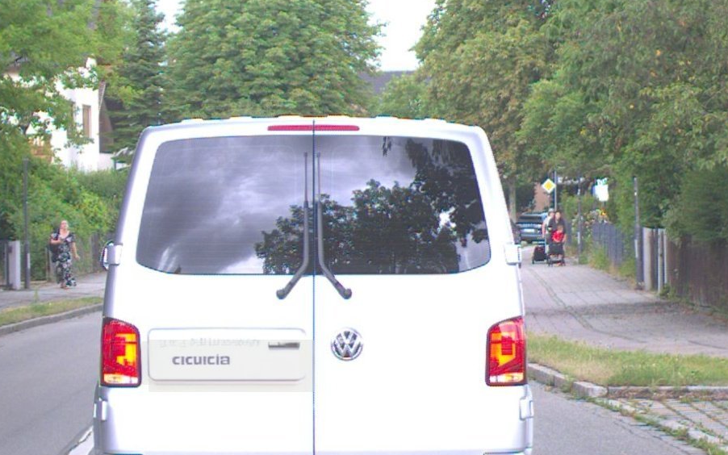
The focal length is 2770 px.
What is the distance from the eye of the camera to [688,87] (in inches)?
1253

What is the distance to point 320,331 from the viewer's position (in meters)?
11.0

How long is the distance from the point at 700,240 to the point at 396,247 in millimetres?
31725

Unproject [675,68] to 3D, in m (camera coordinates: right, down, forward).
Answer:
(3.59, -1.82, 31.86)

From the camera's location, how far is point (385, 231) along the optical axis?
36.0 feet

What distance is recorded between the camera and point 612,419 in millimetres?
20984

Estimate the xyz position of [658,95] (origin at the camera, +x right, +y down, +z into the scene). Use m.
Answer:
(3.52, -1.57, 33.09)

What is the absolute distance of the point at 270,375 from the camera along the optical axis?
432 inches

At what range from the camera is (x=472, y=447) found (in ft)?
36.1

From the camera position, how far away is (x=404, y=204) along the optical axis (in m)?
11.0

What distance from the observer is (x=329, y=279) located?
35.9ft

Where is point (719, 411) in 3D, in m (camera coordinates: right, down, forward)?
(2.78, 1.42, 21.53)

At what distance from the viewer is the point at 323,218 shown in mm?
11046
